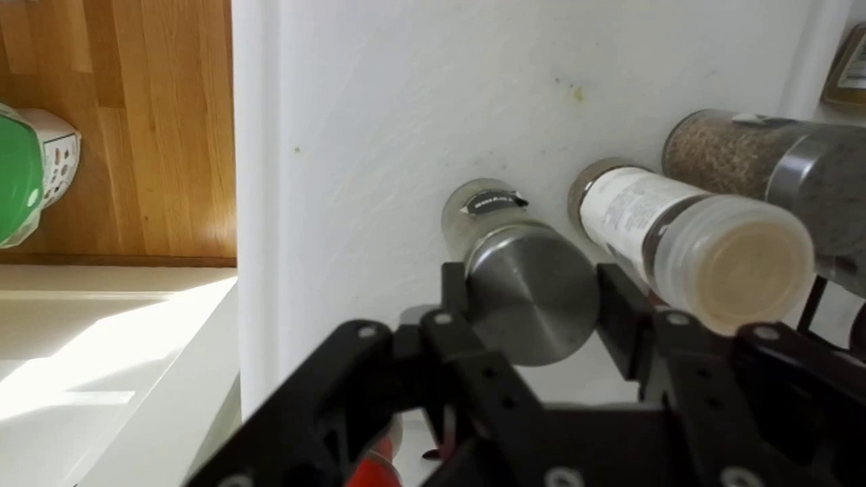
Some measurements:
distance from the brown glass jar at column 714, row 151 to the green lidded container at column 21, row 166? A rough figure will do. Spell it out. One hundred eighteen centimetres.
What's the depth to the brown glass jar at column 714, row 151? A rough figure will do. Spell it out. Twenty-two centimetres.
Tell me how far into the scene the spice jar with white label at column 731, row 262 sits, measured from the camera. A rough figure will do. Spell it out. Sixteen centimetres.
